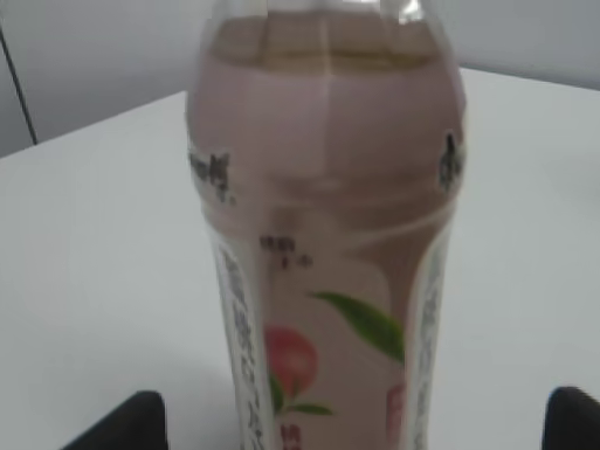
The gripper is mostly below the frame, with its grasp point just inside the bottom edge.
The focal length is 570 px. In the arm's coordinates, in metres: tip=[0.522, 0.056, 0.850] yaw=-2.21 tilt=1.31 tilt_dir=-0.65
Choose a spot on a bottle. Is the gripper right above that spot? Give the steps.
Bottle: at (328, 274)
Spot straight below the gripper: below the image
Gap right in the image ≈ -0.008 m
Gap up in the image ≈ 0.017 m
Image right, in the arm's axes = (cos(yaw), sin(yaw)) = (cos(-2.21), sin(-2.21)) = (-0.597, -0.803)
Image up, in the arm's axes = (-sin(yaw), cos(yaw)) = (0.803, -0.597)
Move = gap right × image right + gap up × image up = -0.008 × (-0.597, -0.803) + 0.017 × (0.803, -0.597) = (0.018, -0.004) m
Target = tip + move = (0.522, 0.056) + (0.018, -0.004) = (0.540, 0.052) m
Length of the move = √(0.018² + (-0.004)²) = 0.018 m
Lined up (within 0.02 m)? 0.018 < 0.02, so yes
